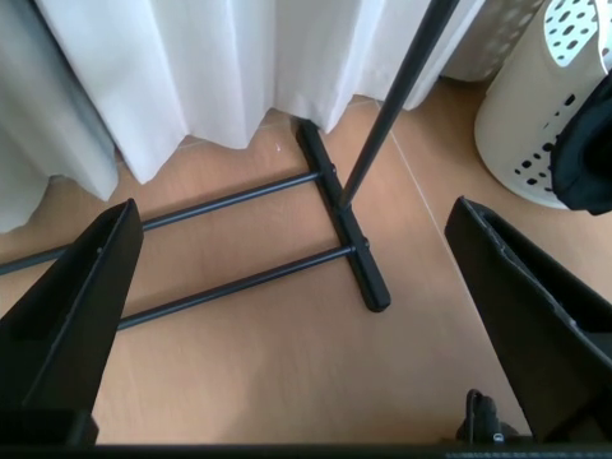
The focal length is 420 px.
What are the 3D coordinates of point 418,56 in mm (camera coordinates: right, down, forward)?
(112, -174, 431)

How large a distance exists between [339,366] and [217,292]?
25.1 cm

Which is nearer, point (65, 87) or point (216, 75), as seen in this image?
point (65, 87)

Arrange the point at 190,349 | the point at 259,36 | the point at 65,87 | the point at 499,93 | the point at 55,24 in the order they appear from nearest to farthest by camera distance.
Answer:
the point at 55,24, the point at 65,87, the point at 259,36, the point at 190,349, the point at 499,93

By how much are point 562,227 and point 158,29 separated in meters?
0.83

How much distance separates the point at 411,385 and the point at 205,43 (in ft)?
2.10

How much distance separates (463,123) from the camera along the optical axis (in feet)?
3.13

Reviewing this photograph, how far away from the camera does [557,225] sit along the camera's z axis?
0.88 meters

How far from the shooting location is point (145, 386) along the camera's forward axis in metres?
0.68

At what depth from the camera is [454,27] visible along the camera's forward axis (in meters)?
0.72

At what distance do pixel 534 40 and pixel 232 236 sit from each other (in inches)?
23.44

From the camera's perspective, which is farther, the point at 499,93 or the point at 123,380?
the point at 499,93

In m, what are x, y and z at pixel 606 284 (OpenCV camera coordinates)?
(0.571, 0.107, 0.847)

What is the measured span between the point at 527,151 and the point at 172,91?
0.63 m

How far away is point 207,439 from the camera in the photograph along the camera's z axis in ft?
2.19

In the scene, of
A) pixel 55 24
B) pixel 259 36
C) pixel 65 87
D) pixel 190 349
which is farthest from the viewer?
pixel 190 349

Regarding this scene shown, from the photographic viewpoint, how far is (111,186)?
2.439 feet

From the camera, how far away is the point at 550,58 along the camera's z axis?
642 mm

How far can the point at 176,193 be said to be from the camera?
2.651ft

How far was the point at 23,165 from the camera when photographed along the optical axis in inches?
26.44

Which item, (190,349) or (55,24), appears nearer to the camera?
(55,24)

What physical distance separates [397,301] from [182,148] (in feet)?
1.71

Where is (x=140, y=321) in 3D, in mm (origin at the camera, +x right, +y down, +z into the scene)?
(-292, 163, 707)
